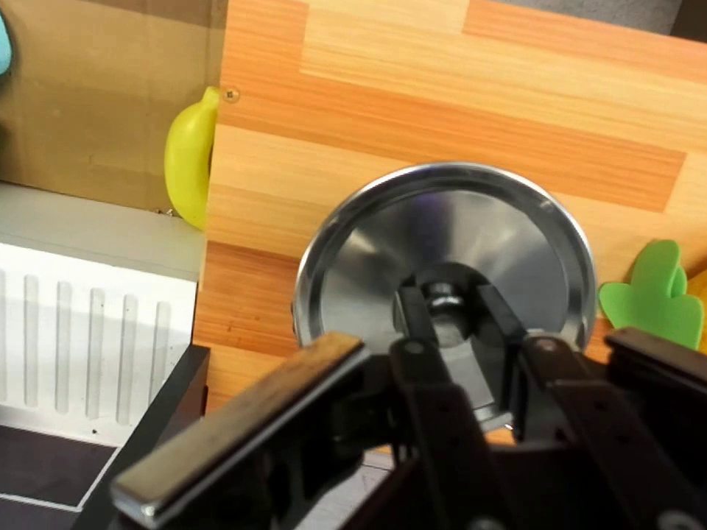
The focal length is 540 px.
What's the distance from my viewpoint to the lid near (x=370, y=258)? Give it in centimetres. It's about 17.6 centimetres away.
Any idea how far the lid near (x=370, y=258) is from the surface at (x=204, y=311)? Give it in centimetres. It comes to 15.1 centimetres.
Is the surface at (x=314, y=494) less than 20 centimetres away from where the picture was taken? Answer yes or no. yes
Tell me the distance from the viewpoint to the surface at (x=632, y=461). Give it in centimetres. About 8.1 centimetres from the camera.
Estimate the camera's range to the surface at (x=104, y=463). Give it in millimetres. I'd estimate 321 millimetres.
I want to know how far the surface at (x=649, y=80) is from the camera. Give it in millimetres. That's 243 millimetres.
